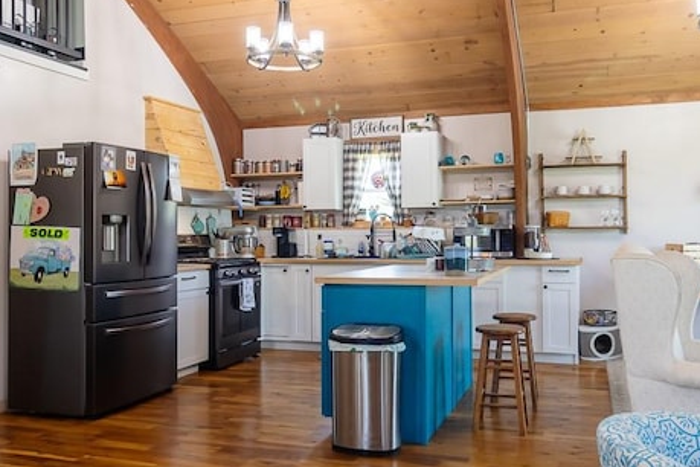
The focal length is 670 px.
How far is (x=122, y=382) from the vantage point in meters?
4.36

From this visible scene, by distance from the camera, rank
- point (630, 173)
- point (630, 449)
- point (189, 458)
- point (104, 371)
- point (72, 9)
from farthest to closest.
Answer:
point (630, 173)
point (72, 9)
point (104, 371)
point (189, 458)
point (630, 449)

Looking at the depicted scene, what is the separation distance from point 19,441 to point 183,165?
3068 millimetres

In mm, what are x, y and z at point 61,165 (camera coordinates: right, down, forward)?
(-1787, -421, 4207)

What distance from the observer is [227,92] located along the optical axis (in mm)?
7143

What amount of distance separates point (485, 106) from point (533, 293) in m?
2.00

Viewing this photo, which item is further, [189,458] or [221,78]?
[221,78]

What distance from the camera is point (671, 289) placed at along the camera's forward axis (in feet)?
9.41

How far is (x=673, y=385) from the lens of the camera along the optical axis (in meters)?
2.91

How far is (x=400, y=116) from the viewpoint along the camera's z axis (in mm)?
6989

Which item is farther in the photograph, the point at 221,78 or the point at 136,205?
the point at 221,78

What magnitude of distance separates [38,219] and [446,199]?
12.6 feet

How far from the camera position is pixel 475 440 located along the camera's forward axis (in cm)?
361

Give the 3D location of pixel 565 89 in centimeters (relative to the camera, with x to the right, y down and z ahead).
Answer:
(206, -138, 639)

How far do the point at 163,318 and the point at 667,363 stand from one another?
10.7 ft

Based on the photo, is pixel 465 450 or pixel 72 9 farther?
pixel 72 9

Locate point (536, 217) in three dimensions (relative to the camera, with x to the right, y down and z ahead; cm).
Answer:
(184, -16, 660)

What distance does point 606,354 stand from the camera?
5800 millimetres

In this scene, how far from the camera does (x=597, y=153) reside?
6450mm

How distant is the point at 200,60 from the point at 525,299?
12.8ft

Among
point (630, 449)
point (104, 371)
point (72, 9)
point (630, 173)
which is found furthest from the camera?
point (630, 173)

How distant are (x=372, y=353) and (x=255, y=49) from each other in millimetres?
2534

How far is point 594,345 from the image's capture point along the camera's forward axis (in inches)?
228
